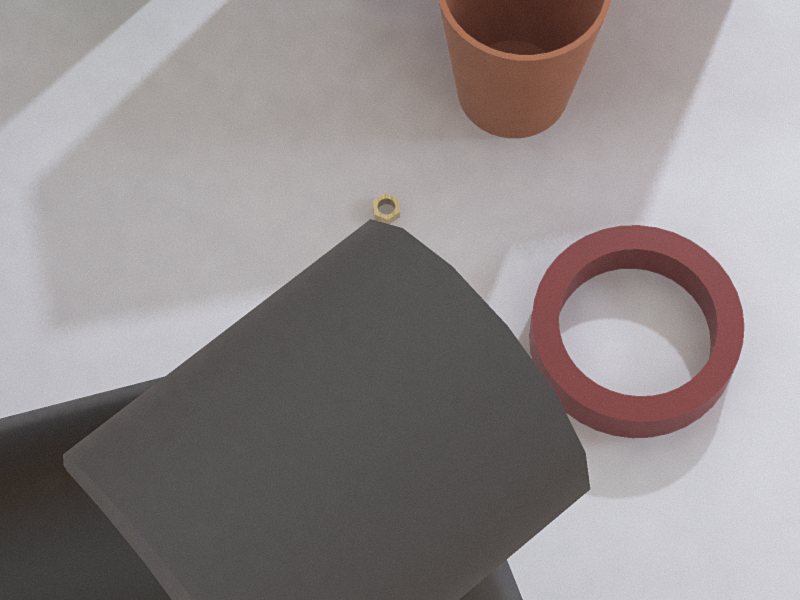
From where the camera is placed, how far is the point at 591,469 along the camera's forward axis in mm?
974

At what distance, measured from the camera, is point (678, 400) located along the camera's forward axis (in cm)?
96.2

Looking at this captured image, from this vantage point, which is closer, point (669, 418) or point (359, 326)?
point (359, 326)

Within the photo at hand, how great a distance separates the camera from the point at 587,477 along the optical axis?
1.918ft

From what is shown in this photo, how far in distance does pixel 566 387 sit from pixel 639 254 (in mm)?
81

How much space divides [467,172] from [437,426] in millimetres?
495

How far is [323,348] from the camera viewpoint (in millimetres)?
556

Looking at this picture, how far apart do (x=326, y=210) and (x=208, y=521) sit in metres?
0.50

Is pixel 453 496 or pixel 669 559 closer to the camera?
pixel 453 496

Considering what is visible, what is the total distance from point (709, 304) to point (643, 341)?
3.7cm

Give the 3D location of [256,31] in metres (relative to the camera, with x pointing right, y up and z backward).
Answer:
(-0.075, 0.140, -1.066)

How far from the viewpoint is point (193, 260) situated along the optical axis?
1.01 metres

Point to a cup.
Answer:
[515, 80]

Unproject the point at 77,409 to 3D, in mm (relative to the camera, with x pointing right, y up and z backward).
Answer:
(-98, -33, -618)

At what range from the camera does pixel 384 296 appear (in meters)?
0.56

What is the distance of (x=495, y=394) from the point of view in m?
0.56

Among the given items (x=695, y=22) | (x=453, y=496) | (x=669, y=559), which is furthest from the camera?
(x=695, y=22)

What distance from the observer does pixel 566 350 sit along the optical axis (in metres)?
0.97
